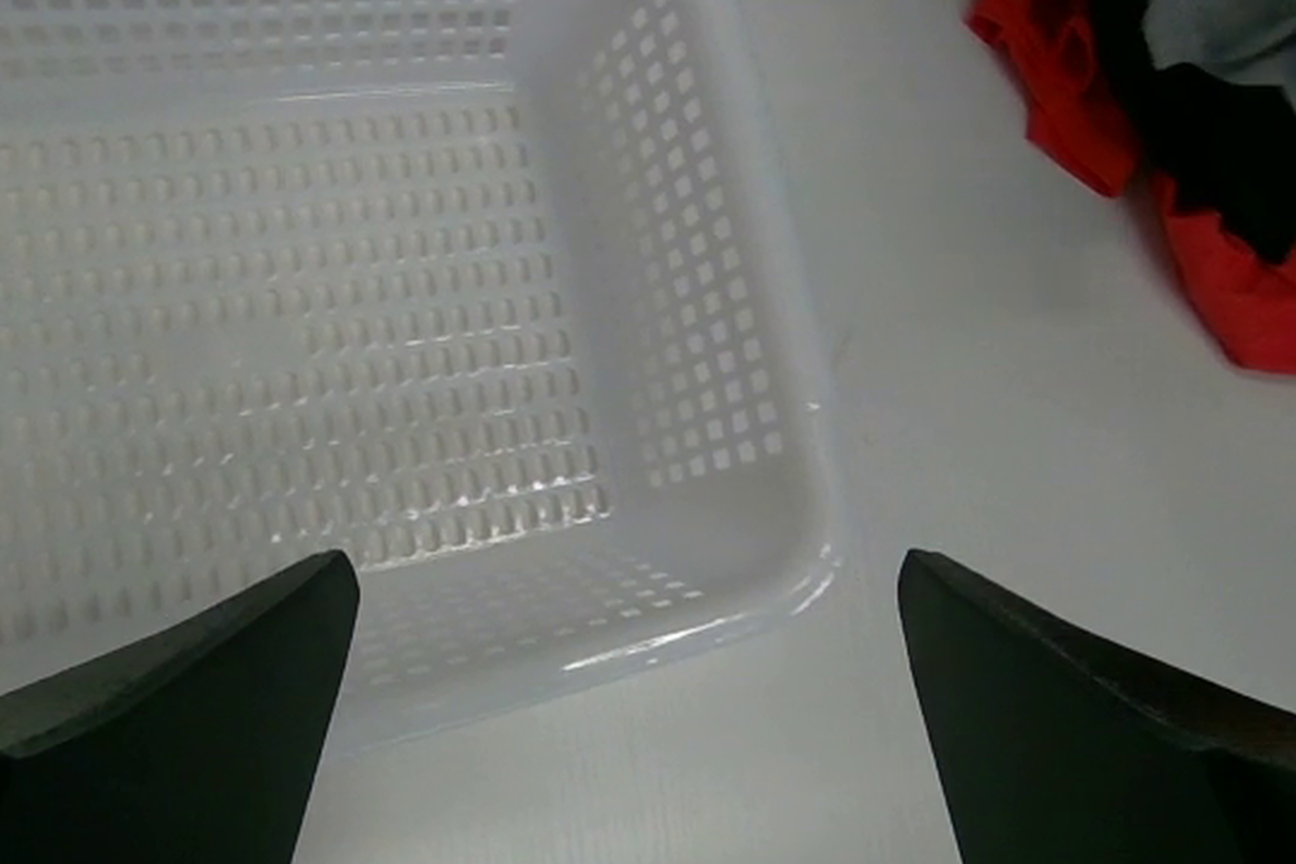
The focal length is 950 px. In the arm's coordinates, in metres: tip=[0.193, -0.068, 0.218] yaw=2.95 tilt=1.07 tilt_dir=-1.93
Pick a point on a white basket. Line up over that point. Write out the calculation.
White basket: at (318, 207)
Going straight down, the gripper lands at: (479, 592)
Gap right in the image ≈ -0.061 m
Gap up in the image ≈ 0.144 m
Image right, in the arm's axes = (cos(yaw), sin(yaw)) = (cos(2.95), sin(2.95)) = (-0.982, 0.190)
Image up, in the arm's axes = (-sin(yaw), cos(yaw)) = (-0.190, -0.982)
Move = gap right · image right + gap up · image up = -0.061 · (-0.982, 0.190) + 0.144 · (-0.190, -0.982) = (0.033, -0.153) m
Target = tip + move = (0.193, -0.068) + (0.033, -0.153) = (0.226, -0.221) m
Length of the move = √(0.033² + (-0.153)²) = 0.157 m
Already lined up (within 0.02 m)? 0.157 ≥ 0.02, so no
